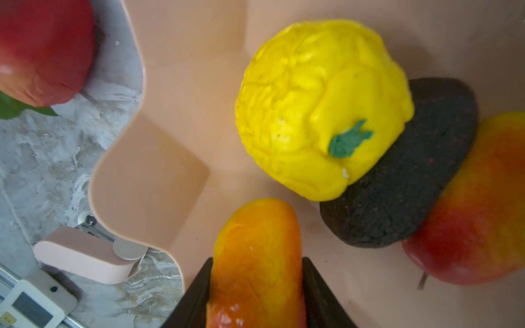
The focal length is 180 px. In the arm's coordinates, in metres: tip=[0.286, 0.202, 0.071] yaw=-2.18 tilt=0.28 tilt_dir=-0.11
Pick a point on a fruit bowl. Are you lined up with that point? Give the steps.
Fruit bowl: pixel (177, 173)
Going straight down, the gripper lands at: (257, 267)
Offset right in the picture ≈ -0.046 m
Offset up in the picture ≈ 0.041 m
Picture right, in the arm's axes = (cos(yaw), sin(yaw)) = (cos(-2.18), sin(-2.18)) = (-0.572, -0.820)
Picture up, in the arm's axes = (-sin(yaw), cos(yaw)) = (0.820, -0.572)
Move = offset right · picture right + offset up · picture up = -0.046 · (-0.572, -0.820) + 0.041 · (0.820, -0.572) = (0.060, 0.014) m
Target = tip + move = (0.286, 0.202) + (0.060, 0.014) = (0.346, 0.216) m
Length of the move = √(0.060² + 0.014²) = 0.062 m
Lined up (within 0.02 m)? 0.062 ≥ 0.02, so no
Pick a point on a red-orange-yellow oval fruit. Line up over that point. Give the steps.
Red-orange-yellow oval fruit: pixel (256, 280)
Going straight down, the gripper lands at: (257, 267)
Offset right in the picture ≈ 0.002 m
Offset up in the picture ≈ 0.013 m, after correcting for the viewing angle (in raw pixels, the point is below the landing spot)
Picture right, in the arm's axes = (cos(yaw), sin(yaw)) = (cos(-2.18), sin(-2.18)) = (-0.572, -0.820)
Picture up, in the arm's axes = (-sin(yaw), cos(yaw)) = (0.820, -0.572)
Move = offset right · picture right + offset up · picture up = 0.002 · (-0.572, -0.820) + 0.013 · (0.820, -0.572) = (0.010, -0.009) m
Target = tip + move = (0.286, 0.202) + (0.010, -0.009) = (0.296, 0.193) m
Length of the move = √(0.010² + (-0.009)²) = 0.013 m
Already lined up (within 0.02 m)? 0.013 < 0.02, so yes
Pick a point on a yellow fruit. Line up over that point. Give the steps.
Yellow fruit: pixel (325, 82)
Going straight down, the gripper lands at: (257, 267)
Offset right in the picture ≈ 0.022 m
Offset up in the picture ≈ 0.079 m
Picture right, in the arm's axes = (cos(yaw), sin(yaw)) = (cos(-2.18), sin(-2.18)) = (-0.572, -0.820)
Picture up, in the arm's axes = (-sin(yaw), cos(yaw)) = (0.820, -0.572)
Move = offset right · picture right + offset up · picture up = 0.022 · (-0.572, -0.820) + 0.079 · (0.820, -0.572) = (0.052, -0.063) m
Target = tip + move = (0.286, 0.202) + (0.052, -0.063) = (0.338, 0.139) m
Length of the move = √(0.052² + (-0.063)²) = 0.082 m
Already lined up (within 0.02 m)? 0.082 ≥ 0.02, so no
